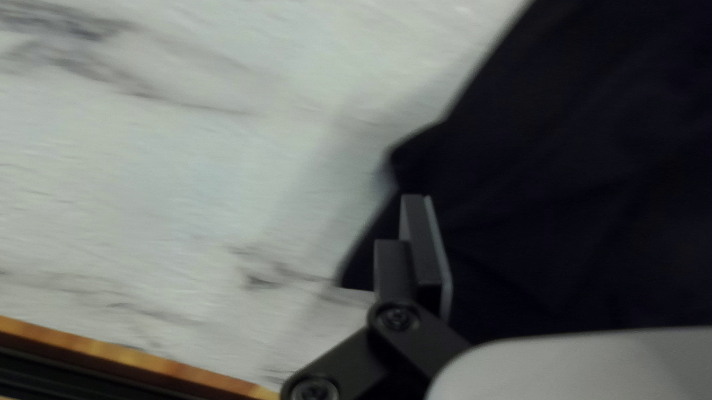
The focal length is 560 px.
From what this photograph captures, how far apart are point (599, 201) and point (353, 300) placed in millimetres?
116

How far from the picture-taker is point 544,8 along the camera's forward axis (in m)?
0.190

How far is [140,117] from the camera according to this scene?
0.200m

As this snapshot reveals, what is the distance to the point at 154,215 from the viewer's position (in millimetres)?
225

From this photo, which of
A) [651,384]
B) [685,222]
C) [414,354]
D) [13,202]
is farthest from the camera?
[685,222]

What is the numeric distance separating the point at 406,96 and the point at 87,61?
110 mm

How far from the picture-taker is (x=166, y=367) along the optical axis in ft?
0.921

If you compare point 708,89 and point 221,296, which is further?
point 221,296

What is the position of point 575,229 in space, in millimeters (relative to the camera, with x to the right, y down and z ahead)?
(91, 12, 233)

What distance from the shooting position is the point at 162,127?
0.203 m

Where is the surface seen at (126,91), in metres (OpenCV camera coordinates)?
(-0.080, -0.038, 0.194)

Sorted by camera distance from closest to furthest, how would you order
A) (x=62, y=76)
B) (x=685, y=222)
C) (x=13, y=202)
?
(x=62, y=76) → (x=13, y=202) → (x=685, y=222)

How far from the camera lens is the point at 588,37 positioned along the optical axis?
0.193m

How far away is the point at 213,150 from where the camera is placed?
0.211 m

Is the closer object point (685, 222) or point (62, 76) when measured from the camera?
point (62, 76)

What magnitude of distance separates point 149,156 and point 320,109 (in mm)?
67

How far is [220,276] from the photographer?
9.75 inches

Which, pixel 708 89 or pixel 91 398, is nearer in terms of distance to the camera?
pixel 708 89

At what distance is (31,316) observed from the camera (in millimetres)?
250

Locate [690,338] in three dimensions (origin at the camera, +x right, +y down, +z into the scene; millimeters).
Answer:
(47, 20, 79)

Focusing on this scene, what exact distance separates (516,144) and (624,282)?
0.304ft

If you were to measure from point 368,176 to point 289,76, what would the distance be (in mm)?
53

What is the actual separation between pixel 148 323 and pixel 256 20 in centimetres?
15.4
